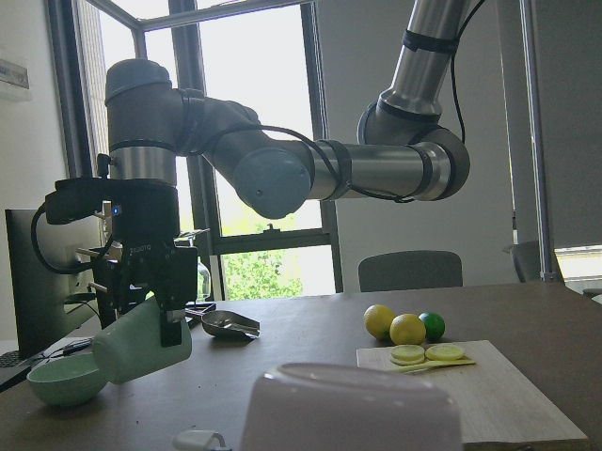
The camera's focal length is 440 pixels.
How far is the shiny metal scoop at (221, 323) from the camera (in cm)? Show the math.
Real span ≈ 13.7 cm
Endpoints: (201, 321), (259, 327)
Span in pixels = √((259 − 201)² + (327 − 321)²) = 58 px
Depth = focal length × real span ÷ span in pixels = 440 × 13.7 ÷ 58 = 103.9 cm
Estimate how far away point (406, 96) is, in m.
0.669
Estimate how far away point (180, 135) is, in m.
0.514
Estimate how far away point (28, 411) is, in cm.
72.9
